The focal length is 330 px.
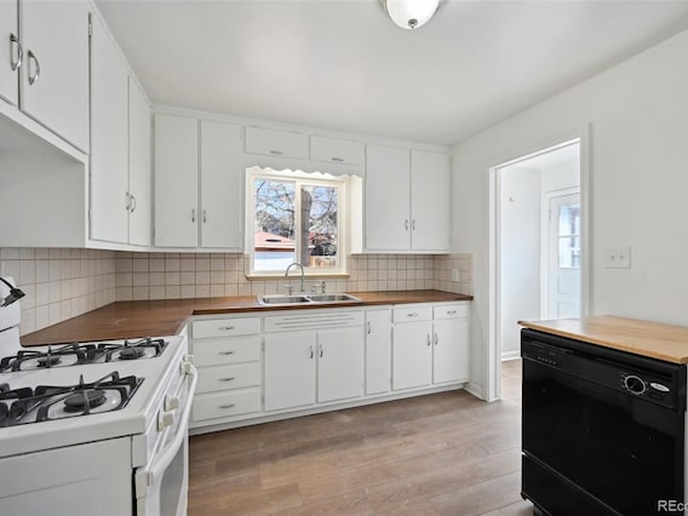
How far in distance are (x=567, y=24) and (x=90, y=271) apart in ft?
9.71

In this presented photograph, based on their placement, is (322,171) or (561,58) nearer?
(561,58)

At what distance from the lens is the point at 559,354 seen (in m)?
1.45

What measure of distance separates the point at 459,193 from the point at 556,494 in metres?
2.42

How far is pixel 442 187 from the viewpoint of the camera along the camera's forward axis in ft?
10.7

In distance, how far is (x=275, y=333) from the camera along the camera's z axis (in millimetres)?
2416

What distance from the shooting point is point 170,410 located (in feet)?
3.34

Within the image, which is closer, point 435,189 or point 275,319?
point 275,319

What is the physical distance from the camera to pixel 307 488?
1760 mm

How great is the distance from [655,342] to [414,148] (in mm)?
2400

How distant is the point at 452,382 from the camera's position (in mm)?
2969

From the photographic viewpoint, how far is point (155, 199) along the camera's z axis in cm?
239

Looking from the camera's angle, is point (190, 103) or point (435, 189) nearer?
point (190, 103)

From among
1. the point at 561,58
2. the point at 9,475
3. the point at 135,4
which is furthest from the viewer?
the point at 561,58

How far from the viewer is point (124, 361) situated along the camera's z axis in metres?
1.18

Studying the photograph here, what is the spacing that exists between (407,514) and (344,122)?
2603 mm

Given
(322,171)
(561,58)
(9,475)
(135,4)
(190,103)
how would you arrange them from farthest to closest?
(322,171) > (190,103) > (561,58) > (135,4) > (9,475)

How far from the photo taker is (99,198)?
58.7 inches

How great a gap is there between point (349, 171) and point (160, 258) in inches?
68.0

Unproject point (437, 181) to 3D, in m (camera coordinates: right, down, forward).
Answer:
(0.93, -0.76, 3.25)

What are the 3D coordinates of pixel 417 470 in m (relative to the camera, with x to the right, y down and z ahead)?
(0.43, 1.23, 1.90)

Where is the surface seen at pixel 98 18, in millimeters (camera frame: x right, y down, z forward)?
(-1085, -1060, 1479)

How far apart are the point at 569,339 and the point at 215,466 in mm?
2007
